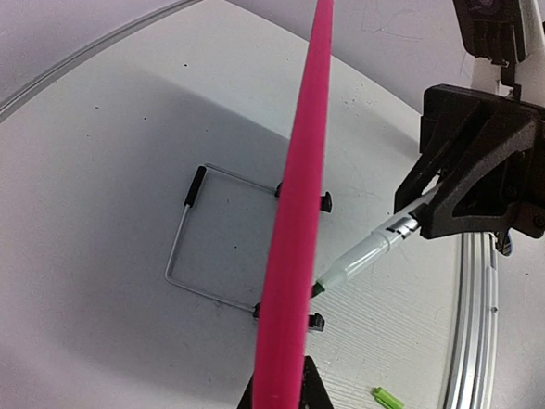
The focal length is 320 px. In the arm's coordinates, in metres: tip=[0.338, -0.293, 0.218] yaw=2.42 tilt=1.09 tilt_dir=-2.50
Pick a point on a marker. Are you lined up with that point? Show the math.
Marker: at (401, 225)
Where the gripper would land if it went straight down: (207, 385)
Gap right in the image: about 0.034 m
Gap up in the image: about 0.046 m
Image right, in the arm's axes = (cos(yaw), sin(yaw)) = (cos(2.42), sin(2.42)) = (-0.751, 0.661)
Image up, in the arm's axes = (-sin(yaw), cos(yaw)) = (-0.661, -0.751)
Move = gap right * image right + gap up * image up = 0.034 * (-0.751, 0.661) + 0.046 * (-0.661, -0.751) = (-0.056, -0.012) m
New position = tip + move = (0.338, -0.293) + (-0.056, -0.012) = (0.282, -0.305) m
Distance to move = sqrt((-0.056)^2 + (-0.012)^2) = 0.057 m
Lined up (within 0.02 m)? 0.057 >= 0.02, so no
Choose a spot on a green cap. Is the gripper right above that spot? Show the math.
Green cap: at (381, 395)
Where the gripper would land if it went straight down: (207, 385)
Gap right in the image: about 0.193 m
Gap up in the image: about -0.012 m
Image right, in the arm's axes = (cos(yaw), sin(yaw)) = (cos(2.42), sin(2.42)) = (-0.751, 0.661)
Image up, in the arm's axes = (-sin(yaw), cos(yaw)) = (-0.661, -0.751)
Move = gap right * image right + gap up * image up = 0.193 * (-0.751, 0.661) + (-0.012) * (-0.661, -0.751) = (-0.137, 0.137) m
New position = tip + move = (0.338, -0.293) + (-0.137, 0.137) = (0.201, -0.156) m
Distance to move = sqrt((-0.137)^2 + 0.137^2) = 0.194 m
Lined up (within 0.02 m)? 0.194 >= 0.02, so no
